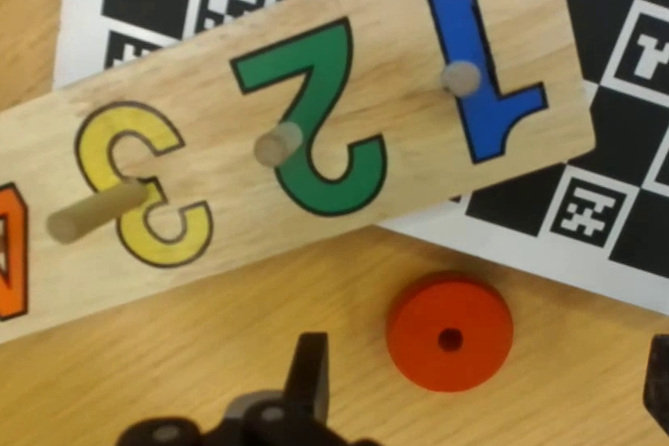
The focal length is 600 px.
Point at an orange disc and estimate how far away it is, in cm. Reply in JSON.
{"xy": [449, 324], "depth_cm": 17.0}
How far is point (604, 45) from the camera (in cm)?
14.1
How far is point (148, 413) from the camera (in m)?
0.19
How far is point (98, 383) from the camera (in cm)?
18.5
